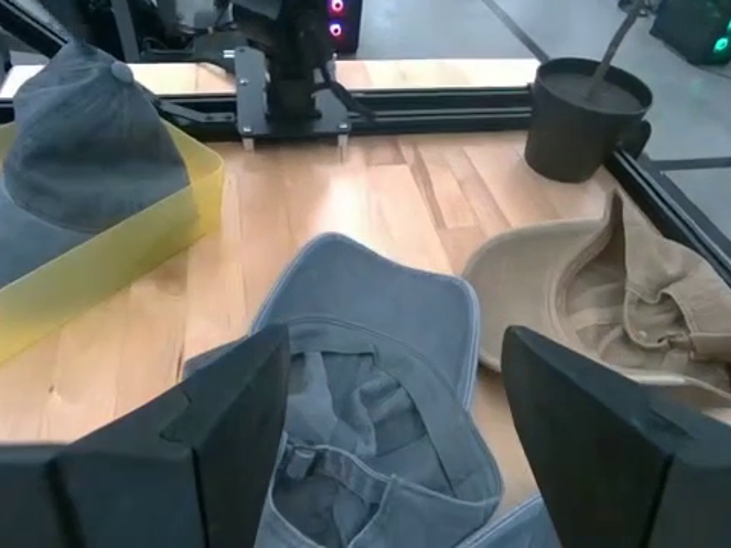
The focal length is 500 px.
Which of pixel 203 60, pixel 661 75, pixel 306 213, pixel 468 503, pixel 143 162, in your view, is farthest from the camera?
pixel 661 75

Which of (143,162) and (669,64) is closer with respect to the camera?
(143,162)

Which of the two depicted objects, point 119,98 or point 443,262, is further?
point 443,262

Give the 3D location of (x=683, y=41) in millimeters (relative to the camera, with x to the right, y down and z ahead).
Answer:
(1986, -1453, 3121)

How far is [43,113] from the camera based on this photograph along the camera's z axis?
341 millimetres

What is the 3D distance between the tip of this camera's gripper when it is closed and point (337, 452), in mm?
207

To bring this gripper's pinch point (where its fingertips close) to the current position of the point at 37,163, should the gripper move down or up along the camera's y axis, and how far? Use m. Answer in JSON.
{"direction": "up", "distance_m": 0.100}

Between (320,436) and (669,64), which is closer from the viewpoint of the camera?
(320,436)

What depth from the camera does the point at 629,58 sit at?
3.126 meters

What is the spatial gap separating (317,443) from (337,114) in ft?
1.294

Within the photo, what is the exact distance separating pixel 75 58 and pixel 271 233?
0.687 feet

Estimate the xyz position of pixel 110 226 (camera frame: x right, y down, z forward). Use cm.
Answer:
(-20.4, -3.8, 38.9)

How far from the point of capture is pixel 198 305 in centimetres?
40.8

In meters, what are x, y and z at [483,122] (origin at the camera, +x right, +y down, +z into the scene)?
(0.146, -0.188, 0.619)

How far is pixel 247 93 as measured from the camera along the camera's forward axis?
0.569 metres

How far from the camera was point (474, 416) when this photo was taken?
1.194 feet

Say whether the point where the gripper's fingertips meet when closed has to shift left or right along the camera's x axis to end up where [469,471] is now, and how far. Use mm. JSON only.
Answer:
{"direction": "right", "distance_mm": 57}

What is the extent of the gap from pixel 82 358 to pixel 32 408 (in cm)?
4.6

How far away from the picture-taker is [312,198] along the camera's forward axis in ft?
1.677

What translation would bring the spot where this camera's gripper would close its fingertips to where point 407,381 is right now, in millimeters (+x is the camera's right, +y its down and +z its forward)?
(23, 60, 251)

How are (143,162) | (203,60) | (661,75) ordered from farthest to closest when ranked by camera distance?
(661,75)
(203,60)
(143,162)

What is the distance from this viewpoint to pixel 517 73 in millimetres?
713

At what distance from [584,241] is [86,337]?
1.394 ft

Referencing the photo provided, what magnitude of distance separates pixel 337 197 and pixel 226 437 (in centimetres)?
46.2

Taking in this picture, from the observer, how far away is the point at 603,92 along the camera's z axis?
534mm

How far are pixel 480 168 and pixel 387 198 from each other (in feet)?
0.418

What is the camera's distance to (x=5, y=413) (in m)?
0.329
